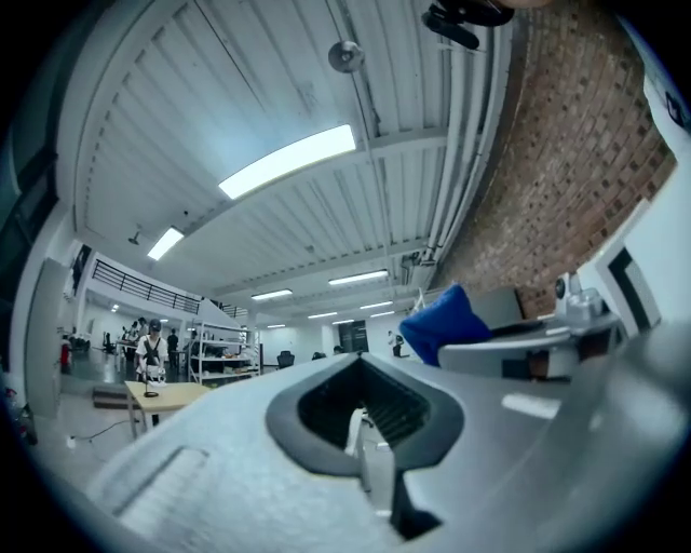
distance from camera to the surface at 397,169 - 1.49 m
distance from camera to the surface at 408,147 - 1.10 m
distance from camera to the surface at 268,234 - 2.18 m
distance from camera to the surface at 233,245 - 2.24 m
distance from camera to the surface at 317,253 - 2.83 m
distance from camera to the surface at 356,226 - 2.31 m
